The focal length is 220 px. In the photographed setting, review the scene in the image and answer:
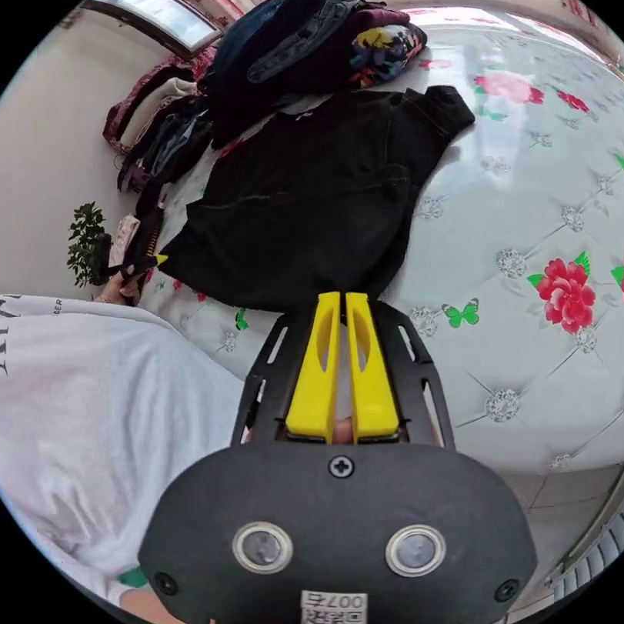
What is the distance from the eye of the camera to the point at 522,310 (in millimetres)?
181

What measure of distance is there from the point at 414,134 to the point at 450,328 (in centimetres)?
32.0

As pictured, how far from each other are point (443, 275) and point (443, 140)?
23.5 centimetres

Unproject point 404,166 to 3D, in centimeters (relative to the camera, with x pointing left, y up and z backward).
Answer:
(-13.8, 22.1, -26.4)

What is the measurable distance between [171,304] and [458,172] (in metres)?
0.813

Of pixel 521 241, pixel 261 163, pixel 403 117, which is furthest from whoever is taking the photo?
pixel 261 163

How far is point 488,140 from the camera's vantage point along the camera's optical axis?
0.208 m

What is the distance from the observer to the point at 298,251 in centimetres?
34.1

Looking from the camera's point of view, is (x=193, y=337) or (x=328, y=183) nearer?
(x=328, y=183)

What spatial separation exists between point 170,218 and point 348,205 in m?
0.968

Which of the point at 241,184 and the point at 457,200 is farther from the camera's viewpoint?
the point at 241,184

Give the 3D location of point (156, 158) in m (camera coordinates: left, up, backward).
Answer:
(0.836, 0.774, -0.781)

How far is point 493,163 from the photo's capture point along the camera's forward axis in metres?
0.206

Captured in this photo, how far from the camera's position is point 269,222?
388 mm

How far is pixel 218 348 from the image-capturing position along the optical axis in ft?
1.459

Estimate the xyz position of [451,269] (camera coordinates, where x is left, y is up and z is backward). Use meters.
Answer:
(-0.177, 0.052, -0.236)

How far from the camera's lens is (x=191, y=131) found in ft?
2.313

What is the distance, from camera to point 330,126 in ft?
1.196

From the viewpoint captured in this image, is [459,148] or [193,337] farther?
[193,337]

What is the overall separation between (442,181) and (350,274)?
206 millimetres

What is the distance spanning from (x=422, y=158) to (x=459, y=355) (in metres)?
0.298

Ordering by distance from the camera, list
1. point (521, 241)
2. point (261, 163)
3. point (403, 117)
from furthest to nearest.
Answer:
point (261, 163), point (403, 117), point (521, 241)

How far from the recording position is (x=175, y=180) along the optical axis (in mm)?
982
